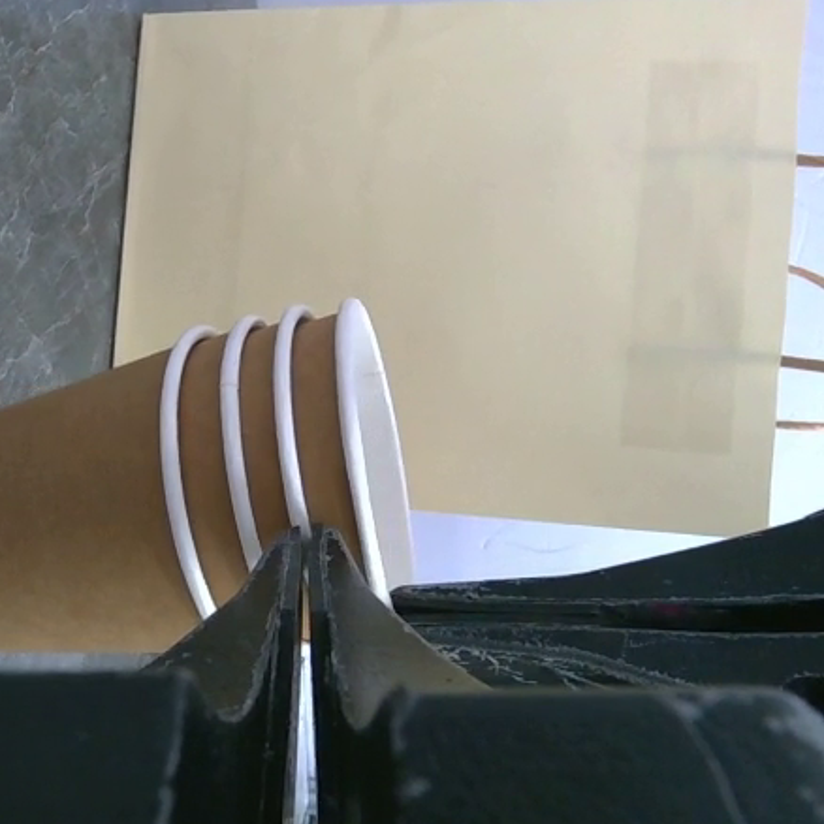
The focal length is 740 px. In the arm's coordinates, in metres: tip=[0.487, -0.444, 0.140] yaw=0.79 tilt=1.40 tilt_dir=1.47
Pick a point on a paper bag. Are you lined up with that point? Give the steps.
Paper bag: at (452, 245)
Where the gripper would land if it went straight down: (303, 544)
Offset right in the picture ≈ 0.178 m
Offset up in the picture ≈ 0.068 m
Picture right, in the arm's axes = (cos(yaw), sin(yaw)) = (cos(0.79), sin(0.79)) = (0.704, 0.710)
Picture up, in the arm's axes = (-sin(yaw), cos(yaw)) = (-0.710, 0.704)
Move = offset right × picture right + offset up × picture up = 0.178 × (0.704, 0.710) + 0.068 × (-0.710, 0.704) = (0.077, 0.174) m
Goal = tip + move = (0.487, -0.444) + (0.077, 0.174) = (0.564, -0.270) m
Length of the move = √(0.077² + 0.174²) = 0.190 m
Lined up (within 0.02 m)? 0.190 ≥ 0.02, so no
